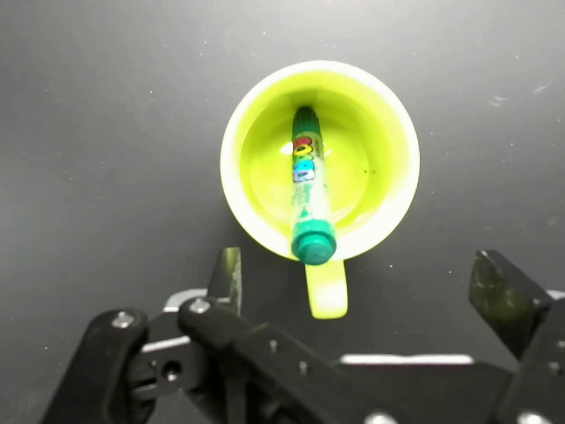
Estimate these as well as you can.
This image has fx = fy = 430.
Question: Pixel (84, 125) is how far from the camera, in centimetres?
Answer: 28.3

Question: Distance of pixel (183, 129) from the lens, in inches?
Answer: 11.1

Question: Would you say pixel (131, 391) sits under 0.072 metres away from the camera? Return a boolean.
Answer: False

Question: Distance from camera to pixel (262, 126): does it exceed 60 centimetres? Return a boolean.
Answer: False

